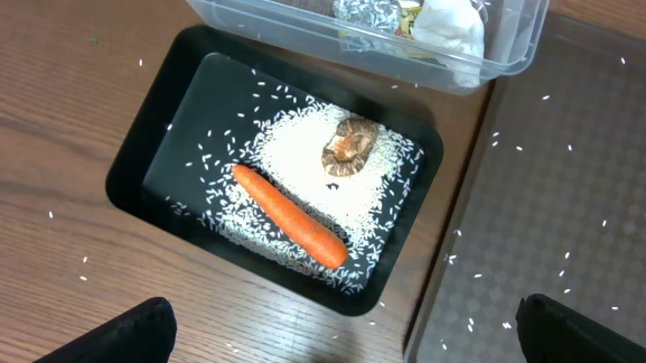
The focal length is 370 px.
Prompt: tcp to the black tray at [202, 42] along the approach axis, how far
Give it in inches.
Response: roughly 12.5 in

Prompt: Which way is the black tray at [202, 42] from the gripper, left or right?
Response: left

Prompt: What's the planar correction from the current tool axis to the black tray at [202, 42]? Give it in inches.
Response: left: 5.8 in / up: 1.7 in

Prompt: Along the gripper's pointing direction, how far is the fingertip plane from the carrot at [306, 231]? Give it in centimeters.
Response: roughly 21.4 cm

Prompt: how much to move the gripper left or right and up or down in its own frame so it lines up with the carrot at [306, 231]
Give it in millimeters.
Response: left: 38 mm / down: 114 mm

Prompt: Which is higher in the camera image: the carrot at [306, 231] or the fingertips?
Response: the carrot at [306, 231]

